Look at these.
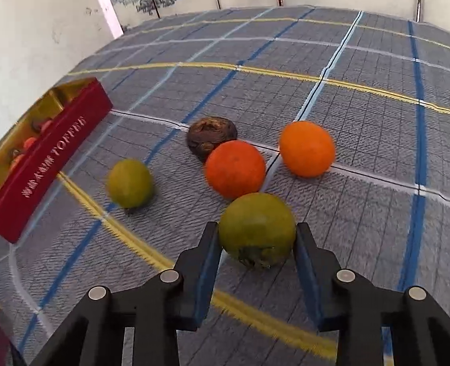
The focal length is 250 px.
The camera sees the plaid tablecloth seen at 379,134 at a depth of 16 cm.
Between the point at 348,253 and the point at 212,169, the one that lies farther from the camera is the point at 212,169.
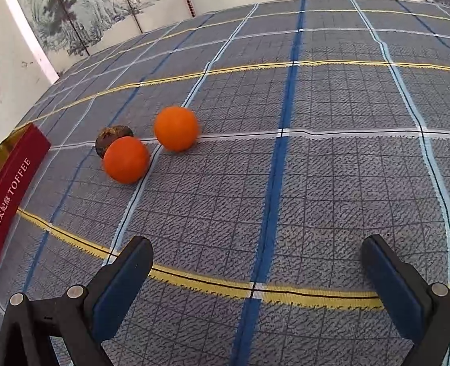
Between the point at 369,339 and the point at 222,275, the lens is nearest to the point at 369,339.
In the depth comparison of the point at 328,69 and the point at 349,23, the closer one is the point at 328,69.
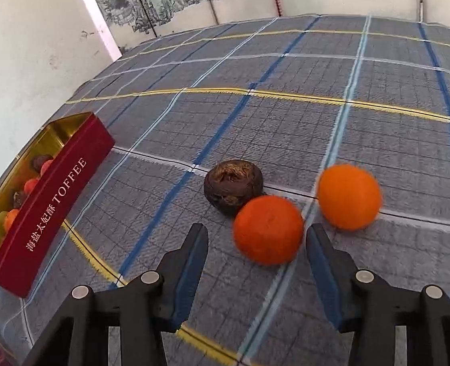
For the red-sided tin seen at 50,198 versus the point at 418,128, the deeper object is the red-sided tin seen at 50,198.
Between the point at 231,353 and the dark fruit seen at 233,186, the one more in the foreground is the point at 231,353.
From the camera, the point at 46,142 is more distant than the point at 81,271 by 16 cm.
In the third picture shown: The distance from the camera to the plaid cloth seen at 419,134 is 15 cm.
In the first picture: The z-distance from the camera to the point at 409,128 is 15 cm.
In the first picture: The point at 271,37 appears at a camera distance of 32 cm.
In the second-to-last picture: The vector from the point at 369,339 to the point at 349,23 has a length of 37 cm.
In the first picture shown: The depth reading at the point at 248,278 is 13 cm.
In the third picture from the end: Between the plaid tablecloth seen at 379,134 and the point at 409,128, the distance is 3 cm.
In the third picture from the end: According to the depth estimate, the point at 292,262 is 13 cm from the camera.
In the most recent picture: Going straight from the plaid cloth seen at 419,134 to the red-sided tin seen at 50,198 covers 35 cm.
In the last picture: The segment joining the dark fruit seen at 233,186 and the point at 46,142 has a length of 37 cm.
